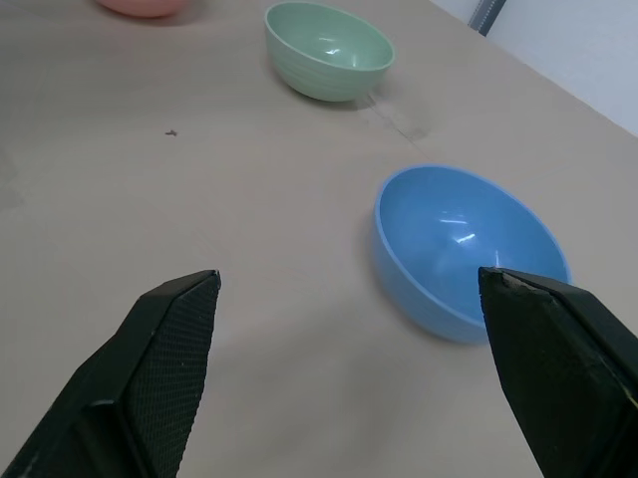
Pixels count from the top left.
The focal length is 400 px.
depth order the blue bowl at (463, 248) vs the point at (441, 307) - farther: The blue bowl at (463, 248)
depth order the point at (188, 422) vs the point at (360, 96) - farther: The point at (360, 96)
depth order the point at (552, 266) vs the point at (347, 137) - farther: The point at (347, 137)
